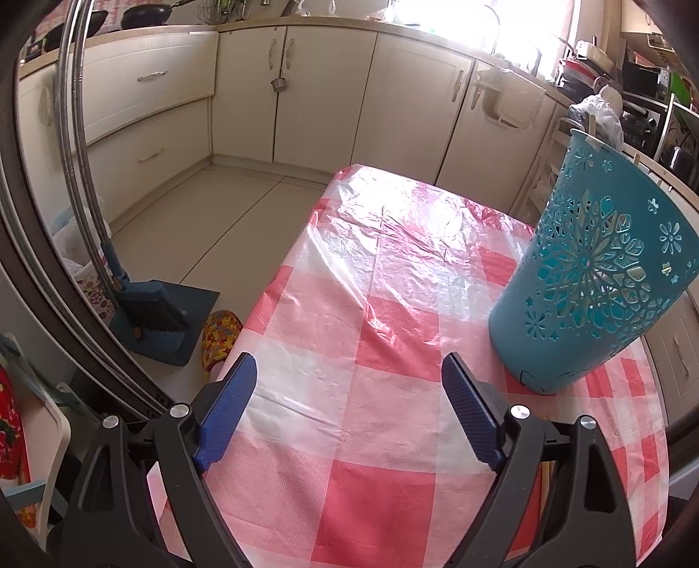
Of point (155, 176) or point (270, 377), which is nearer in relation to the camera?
point (270, 377)

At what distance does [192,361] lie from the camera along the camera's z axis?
52.8cm

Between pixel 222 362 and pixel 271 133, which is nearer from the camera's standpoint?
pixel 222 362

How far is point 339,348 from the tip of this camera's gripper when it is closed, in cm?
2.5

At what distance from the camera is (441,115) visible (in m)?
0.830

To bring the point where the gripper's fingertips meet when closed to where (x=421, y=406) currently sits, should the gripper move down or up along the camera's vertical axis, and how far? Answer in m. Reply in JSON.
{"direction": "down", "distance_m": 0.035}

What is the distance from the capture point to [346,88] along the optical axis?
843 millimetres

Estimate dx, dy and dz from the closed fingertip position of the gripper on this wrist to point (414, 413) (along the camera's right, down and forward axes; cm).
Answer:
(3.7, 3.7, 0.3)

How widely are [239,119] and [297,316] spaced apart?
1242 millimetres

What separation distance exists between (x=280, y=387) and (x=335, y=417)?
33 mm

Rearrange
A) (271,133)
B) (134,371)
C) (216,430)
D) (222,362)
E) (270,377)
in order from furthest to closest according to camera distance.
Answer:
(271,133) > (222,362) > (134,371) > (270,377) > (216,430)

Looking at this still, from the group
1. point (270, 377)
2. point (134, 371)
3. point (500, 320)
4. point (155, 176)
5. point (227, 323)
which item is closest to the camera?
point (270, 377)

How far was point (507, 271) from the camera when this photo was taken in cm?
24.8

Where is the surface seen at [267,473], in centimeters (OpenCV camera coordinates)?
(-3.7, 8.7, 9.7)

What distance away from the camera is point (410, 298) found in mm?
195

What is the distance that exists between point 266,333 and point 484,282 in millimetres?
193

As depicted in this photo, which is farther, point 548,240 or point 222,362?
point 222,362

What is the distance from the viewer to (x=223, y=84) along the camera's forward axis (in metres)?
0.879

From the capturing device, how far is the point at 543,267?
0.421 feet

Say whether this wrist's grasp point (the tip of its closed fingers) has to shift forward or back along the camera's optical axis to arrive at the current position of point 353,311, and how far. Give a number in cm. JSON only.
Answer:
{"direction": "forward", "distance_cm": 4.4}

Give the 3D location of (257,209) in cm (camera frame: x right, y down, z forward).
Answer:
(-35.7, -29.6, 99.3)

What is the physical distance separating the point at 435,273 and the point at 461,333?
0.198ft

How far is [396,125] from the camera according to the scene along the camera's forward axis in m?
0.911

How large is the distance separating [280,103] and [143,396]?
1133 millimetres

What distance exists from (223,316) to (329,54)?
996 millimetres

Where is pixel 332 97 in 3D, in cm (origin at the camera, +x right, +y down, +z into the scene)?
(-5.9, -73.8, 88.0)

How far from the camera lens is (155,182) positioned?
868mm
